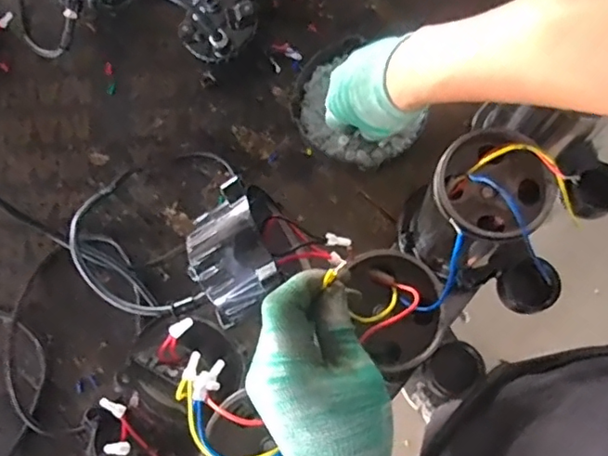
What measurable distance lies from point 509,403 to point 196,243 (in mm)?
280

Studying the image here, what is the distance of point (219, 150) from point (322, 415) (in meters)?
0.397

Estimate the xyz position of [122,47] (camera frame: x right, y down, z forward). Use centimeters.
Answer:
(-22.1, -21.9, 67.1)

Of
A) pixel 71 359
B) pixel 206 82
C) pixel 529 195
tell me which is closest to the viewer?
pixel 529 195

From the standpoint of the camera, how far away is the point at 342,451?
1.025ft

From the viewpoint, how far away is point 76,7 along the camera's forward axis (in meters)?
0.620

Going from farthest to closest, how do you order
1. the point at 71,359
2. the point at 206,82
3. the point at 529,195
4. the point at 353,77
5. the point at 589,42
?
the point at 206,82 > the point at 71,359 > the point at 353,77 > the point at 529,195 > the point at 589,42

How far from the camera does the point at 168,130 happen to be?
2.106 feet

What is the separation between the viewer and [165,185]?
63.0 cm

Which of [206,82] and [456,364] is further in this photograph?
[206,82]

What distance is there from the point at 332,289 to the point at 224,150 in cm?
33.6

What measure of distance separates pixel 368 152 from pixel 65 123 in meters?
0.359

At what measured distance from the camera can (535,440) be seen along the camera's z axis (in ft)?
1.186

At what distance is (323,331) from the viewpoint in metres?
0.337

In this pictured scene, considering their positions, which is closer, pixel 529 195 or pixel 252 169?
pixel 529 195

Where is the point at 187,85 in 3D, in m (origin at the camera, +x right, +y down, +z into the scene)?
(-0.138, -0.168, 0.650)

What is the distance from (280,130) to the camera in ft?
2.085

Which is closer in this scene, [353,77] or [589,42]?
[589,42]

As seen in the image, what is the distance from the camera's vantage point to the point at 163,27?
26.21 inches

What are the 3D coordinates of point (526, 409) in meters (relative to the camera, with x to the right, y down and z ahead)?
(0.168, 0.137, 0.408)

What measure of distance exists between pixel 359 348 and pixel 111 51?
0.518m

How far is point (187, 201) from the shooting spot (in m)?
0.626

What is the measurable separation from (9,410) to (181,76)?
411 mm
